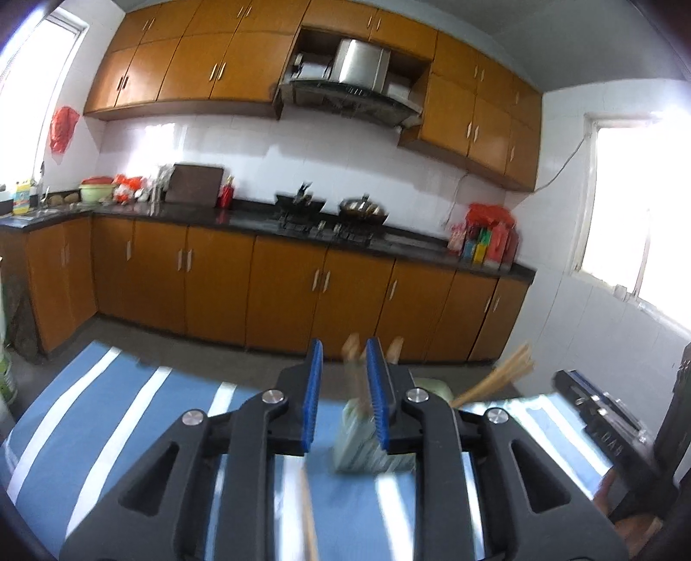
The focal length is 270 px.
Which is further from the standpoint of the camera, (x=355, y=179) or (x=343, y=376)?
(x=355, y=179)

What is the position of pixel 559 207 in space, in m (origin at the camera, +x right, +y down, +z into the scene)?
(1.574, -0.544, 1.411)

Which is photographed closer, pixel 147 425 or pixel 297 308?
pixel 147 425

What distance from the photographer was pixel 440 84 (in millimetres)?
1313

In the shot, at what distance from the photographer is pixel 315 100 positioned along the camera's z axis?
1402 mm

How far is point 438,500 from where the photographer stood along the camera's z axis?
0.119 feet

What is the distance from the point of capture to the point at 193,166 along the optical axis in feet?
5.006

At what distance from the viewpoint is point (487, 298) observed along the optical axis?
1.624m

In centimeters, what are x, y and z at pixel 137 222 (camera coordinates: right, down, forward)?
(-114.8, -32.6, 111.7)

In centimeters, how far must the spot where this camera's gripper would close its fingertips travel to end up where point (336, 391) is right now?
134.4

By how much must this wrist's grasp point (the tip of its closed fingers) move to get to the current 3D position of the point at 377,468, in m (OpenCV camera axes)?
(0.045, 0.225, 0.170)

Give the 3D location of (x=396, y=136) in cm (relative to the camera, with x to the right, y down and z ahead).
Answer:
(38.3, -108.1, 174.3)

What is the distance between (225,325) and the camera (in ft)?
4.586

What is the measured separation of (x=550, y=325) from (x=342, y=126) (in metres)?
2.042

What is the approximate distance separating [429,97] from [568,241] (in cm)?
135.1

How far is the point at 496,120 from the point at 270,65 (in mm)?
1574

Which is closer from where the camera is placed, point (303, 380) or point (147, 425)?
point (303, 380)

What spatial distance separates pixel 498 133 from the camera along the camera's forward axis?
4.828ft

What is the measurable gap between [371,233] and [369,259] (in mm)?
319

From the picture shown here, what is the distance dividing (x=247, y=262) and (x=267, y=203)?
63.0 centimetres

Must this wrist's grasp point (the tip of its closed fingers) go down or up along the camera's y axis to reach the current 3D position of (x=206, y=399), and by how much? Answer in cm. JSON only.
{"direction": "down", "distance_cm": 16.2}

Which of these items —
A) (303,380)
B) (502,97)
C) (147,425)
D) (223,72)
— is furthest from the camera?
(502,97)

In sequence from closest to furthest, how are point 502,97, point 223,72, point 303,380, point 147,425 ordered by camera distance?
point 303,380, point 147,425, point 223,72, point 502,97

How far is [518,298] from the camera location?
1.683 metres

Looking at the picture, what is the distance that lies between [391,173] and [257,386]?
166.4 centimetres

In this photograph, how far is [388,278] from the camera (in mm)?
1464

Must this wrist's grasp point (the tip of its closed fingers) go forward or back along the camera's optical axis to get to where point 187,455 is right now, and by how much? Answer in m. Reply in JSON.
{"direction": "back", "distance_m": 0.086}
